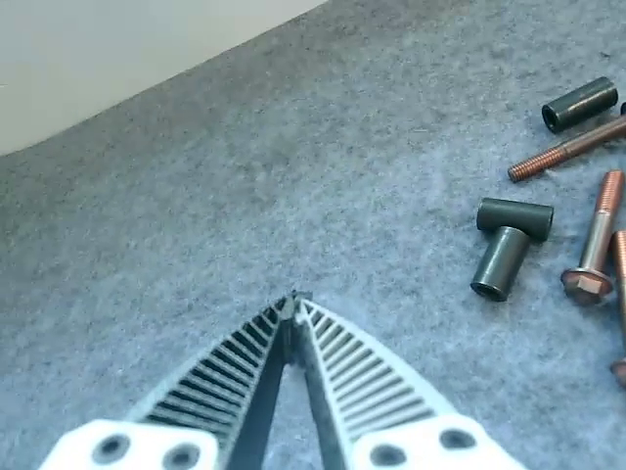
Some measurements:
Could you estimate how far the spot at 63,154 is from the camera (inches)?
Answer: I'd say 18.7in.
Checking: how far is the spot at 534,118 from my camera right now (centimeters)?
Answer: The spot at 534,118 sits about 26.9cm away.
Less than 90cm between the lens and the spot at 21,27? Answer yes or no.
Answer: yes
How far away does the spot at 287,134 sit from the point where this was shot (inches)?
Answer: Close to 13.8in.
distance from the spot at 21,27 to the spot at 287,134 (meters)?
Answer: The distance is about 0.297m.
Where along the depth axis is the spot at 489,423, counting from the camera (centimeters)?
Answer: Roughly 19.6cm.
